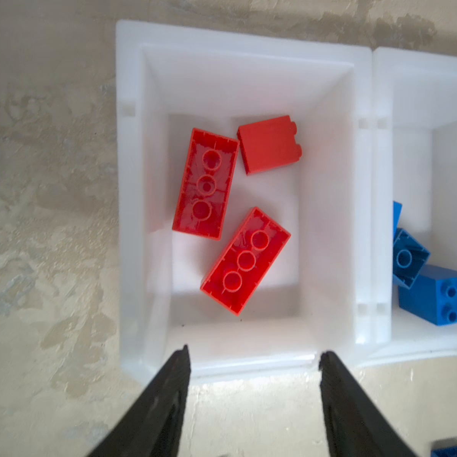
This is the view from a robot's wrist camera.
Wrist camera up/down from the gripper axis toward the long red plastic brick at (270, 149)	up
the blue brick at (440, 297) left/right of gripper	right
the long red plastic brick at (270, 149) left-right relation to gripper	right
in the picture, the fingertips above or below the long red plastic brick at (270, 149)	below
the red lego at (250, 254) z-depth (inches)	7
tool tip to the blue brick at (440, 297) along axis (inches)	3
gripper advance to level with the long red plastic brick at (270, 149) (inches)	5
